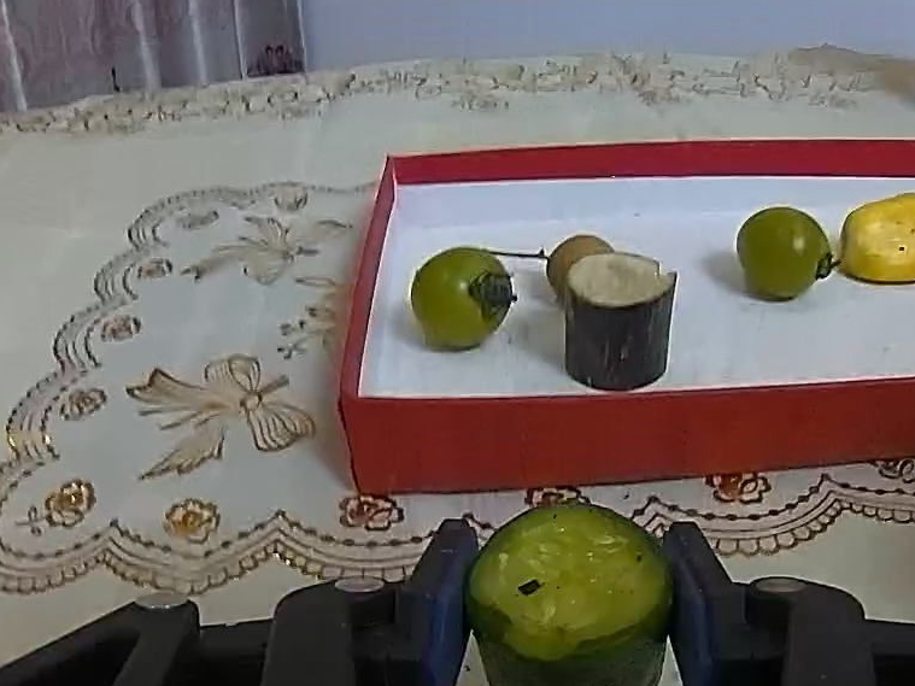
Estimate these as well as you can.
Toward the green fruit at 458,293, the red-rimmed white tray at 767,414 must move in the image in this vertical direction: up.
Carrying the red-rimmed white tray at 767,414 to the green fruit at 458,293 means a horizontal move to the left in the frame.
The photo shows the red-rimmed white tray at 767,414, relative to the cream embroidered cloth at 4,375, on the right.
